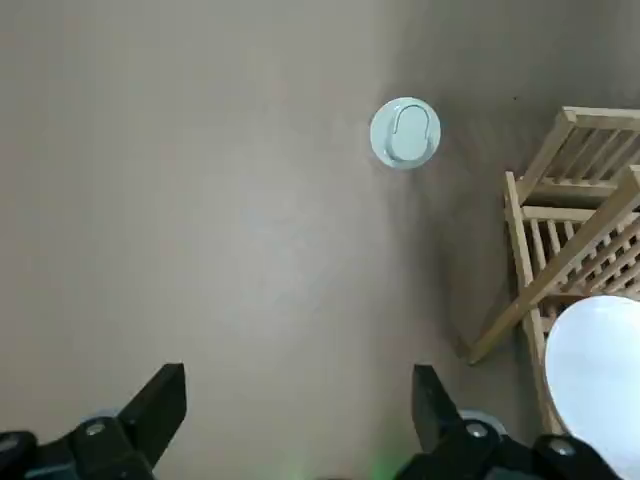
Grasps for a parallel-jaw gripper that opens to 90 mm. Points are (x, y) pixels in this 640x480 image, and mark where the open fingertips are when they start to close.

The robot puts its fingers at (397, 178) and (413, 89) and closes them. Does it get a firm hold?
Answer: Yes

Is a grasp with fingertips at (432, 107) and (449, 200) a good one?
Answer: No

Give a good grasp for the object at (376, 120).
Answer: [[395, 87], [414, 179]]

